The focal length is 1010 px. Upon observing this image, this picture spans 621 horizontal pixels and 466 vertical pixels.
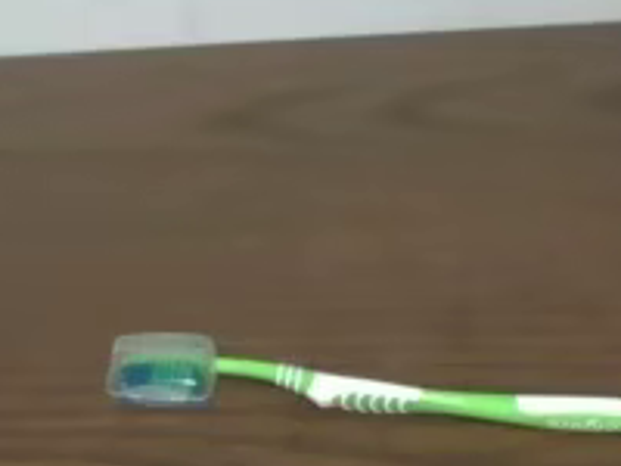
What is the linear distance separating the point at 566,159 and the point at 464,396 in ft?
0.570

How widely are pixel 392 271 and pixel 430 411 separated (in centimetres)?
8.1

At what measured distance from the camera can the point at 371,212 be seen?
0.446m

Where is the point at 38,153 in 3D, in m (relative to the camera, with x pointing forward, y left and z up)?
(0.505, 0.134, 0.039)

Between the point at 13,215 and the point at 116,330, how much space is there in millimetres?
104

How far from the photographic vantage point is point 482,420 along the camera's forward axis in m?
0.337

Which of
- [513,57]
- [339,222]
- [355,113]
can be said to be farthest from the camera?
[513,57]

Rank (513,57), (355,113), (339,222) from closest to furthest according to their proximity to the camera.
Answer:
1. (339,222)
2. (355,113)
3. (513,57)

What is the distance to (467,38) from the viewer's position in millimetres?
593

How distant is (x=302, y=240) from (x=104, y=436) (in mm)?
128

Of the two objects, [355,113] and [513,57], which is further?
[513,57]

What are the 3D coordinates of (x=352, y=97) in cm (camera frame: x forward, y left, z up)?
(53.6, -2.3, 7.2)

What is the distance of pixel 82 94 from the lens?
21.89 inches

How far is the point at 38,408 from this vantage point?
354 mm

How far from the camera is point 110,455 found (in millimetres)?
334

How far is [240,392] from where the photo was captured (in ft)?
1.167

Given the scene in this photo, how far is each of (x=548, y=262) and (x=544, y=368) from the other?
0.209ft

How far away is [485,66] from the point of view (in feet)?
1.837

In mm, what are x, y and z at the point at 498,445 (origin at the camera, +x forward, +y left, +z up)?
(327, -61, -69)

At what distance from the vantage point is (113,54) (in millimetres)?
602

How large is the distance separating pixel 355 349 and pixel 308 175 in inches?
4.95

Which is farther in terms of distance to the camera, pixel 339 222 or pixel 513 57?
pixel 513 57
